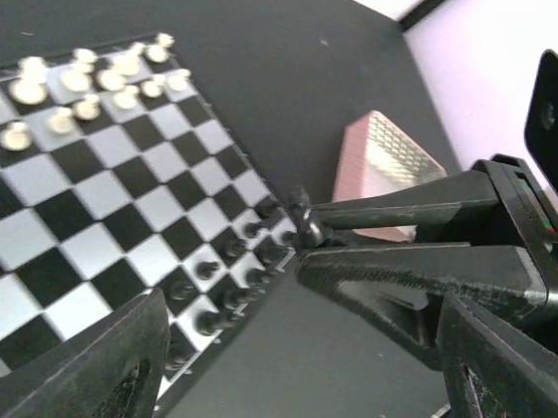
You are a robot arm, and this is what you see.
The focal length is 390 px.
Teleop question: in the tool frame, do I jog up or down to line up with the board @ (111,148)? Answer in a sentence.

It's down.

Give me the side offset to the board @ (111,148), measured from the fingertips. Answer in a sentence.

That's 162 millimeters to the left.

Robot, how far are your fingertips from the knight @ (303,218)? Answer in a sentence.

I estimate 54 millimeters.

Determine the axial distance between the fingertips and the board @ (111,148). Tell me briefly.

226 millimeters forward.

